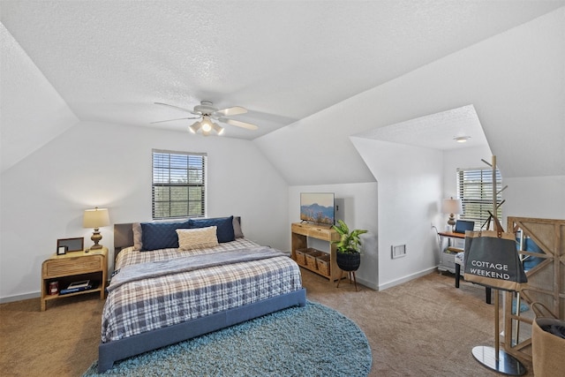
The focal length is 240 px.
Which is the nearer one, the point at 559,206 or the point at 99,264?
the point at 559,206

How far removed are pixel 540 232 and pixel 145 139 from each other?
17.1 ft

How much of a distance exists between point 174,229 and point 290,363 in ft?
9.20

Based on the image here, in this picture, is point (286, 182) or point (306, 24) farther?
point (286, 182)

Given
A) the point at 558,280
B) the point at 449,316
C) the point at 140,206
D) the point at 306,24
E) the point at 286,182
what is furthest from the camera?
the point at 286,182

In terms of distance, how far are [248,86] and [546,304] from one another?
11.1 feet

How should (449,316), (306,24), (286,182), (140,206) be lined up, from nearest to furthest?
(306,24), (449,316), (140,206), (286,182)

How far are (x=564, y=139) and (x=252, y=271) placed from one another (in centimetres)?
307

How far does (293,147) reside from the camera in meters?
4.32

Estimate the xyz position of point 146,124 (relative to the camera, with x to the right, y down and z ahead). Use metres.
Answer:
(-2.20, -1.05, 3.86)

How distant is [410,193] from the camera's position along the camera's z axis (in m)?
4.09

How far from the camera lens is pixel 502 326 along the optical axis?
8.38 feet

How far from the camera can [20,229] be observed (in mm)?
3330

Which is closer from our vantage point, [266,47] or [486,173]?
[266,47]

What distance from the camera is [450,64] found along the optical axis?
1.89 m

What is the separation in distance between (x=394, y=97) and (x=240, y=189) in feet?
11.2

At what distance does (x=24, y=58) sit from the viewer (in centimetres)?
188

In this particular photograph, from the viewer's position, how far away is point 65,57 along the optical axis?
1926 mm

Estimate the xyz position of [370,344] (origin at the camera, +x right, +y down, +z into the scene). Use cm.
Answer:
(86, 153, 233)

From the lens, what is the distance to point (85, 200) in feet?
12.1

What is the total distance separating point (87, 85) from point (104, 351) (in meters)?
2.52

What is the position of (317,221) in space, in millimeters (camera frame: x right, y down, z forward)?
(652, 611, 4441)

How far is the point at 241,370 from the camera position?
2004 millimetres
